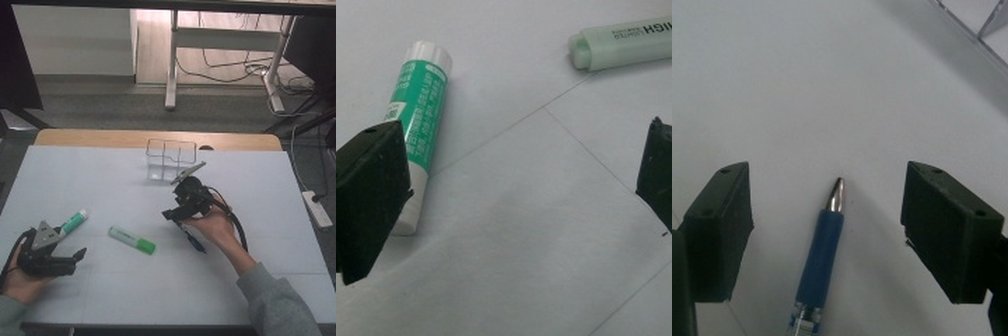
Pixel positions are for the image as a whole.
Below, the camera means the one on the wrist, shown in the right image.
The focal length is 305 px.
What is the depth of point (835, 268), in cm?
13.2
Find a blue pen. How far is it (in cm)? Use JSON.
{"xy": [819, 258], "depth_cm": 12.5}
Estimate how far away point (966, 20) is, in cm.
16.0
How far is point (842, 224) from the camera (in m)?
0.133
